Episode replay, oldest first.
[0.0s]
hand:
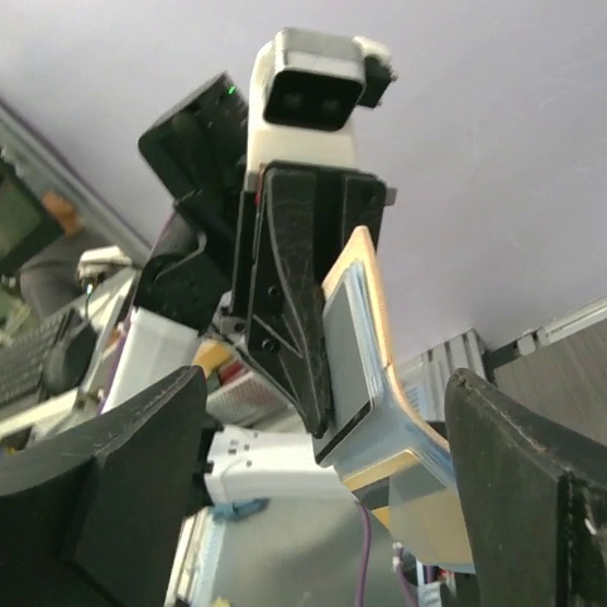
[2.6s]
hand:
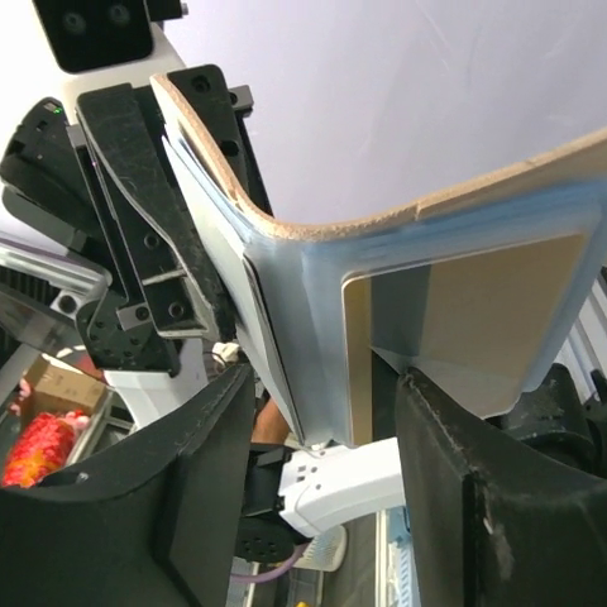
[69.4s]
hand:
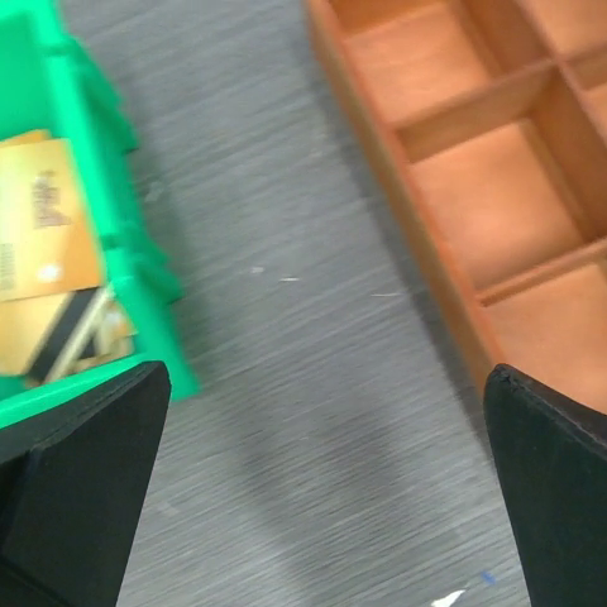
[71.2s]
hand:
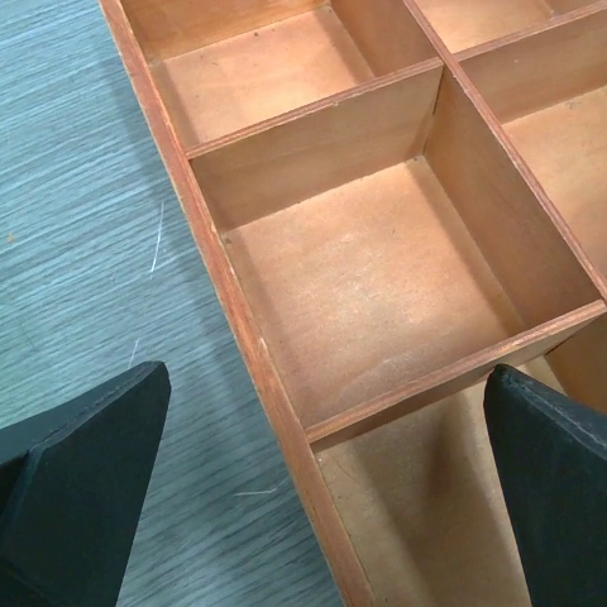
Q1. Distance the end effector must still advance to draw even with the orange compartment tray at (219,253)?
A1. Approximately 15 millimeters.

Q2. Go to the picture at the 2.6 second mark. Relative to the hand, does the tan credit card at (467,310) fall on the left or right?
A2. Right.

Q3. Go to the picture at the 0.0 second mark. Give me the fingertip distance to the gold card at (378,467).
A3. Approximately 83 millimeters.

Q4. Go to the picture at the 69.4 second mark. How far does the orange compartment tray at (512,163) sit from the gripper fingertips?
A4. Approximately 184 millimeters.

